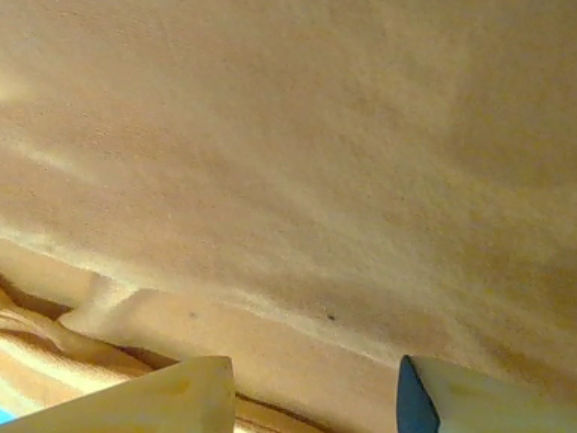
farther from camera (the surface at (x=170, y=349) vs the surface at (x=500, y=403)) ... surface at (x=170, y=349)
depth at the surface at (x=131, y=33) (centimetres) ... 8
camera-to-surface at (x=288, y=180) distance (centimetres) ... 9
distance camera to the surface at (x=362, y=166) (centimetres) ... 8
dist the surface at (x=131, y=33) to the surface at (x=170, y=349) (centimetres) ... 9
distance camera to the surface at (x=389, y=127) (centimetres) ... 8
the surface at (x=381, y=59) depth value (centimetres) ... 7
